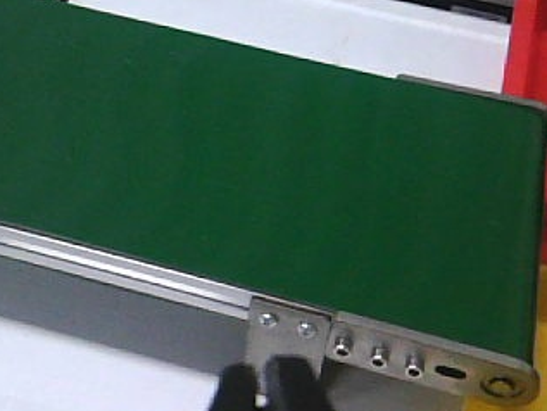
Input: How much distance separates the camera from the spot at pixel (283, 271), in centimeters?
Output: approximately 34.1 cm
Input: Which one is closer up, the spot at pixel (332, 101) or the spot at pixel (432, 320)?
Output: the spot at pixel (432, 320)
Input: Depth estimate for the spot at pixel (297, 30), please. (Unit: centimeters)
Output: approximately 57.4 cm
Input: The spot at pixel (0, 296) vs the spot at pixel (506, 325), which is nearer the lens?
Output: the spot at pixel (506, 325)
